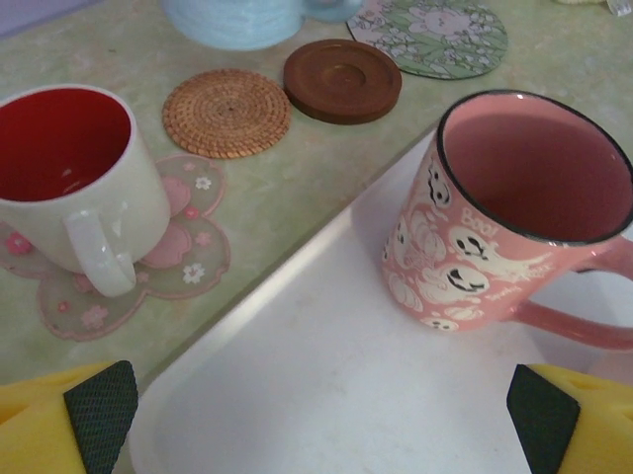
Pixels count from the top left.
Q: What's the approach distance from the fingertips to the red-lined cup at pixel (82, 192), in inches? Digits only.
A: 3.9
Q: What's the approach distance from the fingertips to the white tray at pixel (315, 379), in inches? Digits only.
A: 3.4
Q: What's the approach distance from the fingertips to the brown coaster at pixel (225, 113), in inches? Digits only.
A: 10.5
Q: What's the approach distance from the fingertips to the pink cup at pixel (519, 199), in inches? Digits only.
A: 5.4
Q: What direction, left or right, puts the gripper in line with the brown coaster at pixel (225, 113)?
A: left
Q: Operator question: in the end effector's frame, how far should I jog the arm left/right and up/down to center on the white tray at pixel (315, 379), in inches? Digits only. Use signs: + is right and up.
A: (-0.1, -4.3)
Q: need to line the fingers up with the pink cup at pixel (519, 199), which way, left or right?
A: right
